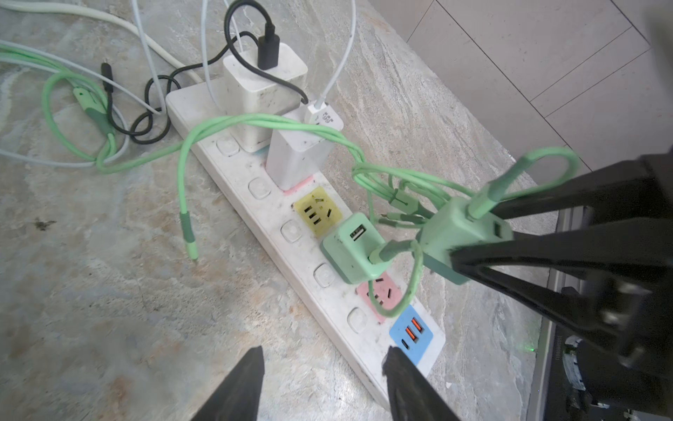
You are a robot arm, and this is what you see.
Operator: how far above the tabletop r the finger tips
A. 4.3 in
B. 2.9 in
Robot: A. 4.3 in
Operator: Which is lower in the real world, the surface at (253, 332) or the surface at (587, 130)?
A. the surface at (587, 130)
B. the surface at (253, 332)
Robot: B. the surface at (253, 332)
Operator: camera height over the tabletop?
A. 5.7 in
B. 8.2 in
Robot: B. 8.2 in
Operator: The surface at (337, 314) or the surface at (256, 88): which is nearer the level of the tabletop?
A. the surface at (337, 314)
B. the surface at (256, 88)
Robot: A. the surface at (337, 314)
